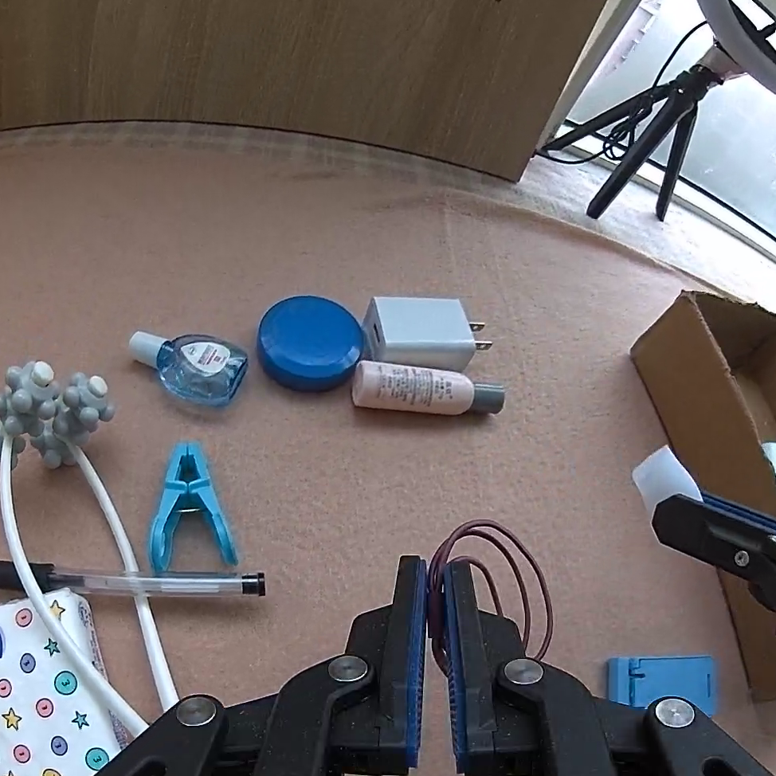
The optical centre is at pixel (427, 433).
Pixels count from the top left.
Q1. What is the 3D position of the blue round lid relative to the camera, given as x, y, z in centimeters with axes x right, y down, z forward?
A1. -5.6, -4.6, 21.2

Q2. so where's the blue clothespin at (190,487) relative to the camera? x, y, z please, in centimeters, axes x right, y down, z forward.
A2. -8.9, 1.7, 16.2

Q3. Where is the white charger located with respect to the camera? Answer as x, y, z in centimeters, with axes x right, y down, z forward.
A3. -1.2, -5.2, 22.2

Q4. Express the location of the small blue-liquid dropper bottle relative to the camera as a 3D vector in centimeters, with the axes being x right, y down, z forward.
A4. -9.5, -3.0, 18.1

